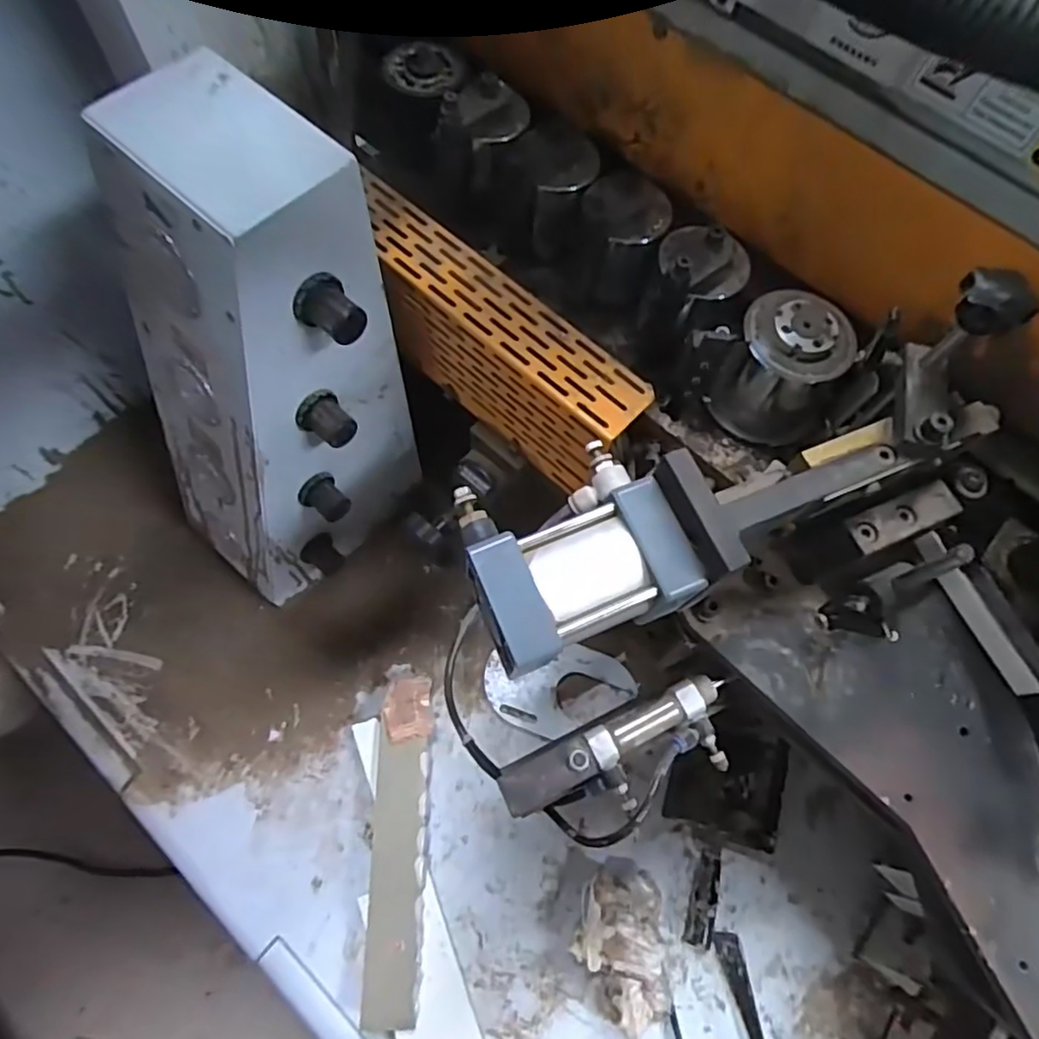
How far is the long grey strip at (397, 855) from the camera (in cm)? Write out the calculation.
Edge pixels: (410, 674), (388, 1033)
True size ≈ 36.0 cm
Apparent size = √((410 - 388)² + (1033 - 674)²) = 360 px
Focal length ≈ 620 px
Distance from the camera = focal length × true size / apparent size = 620 × 36.0 / 360 = 62.0 cm
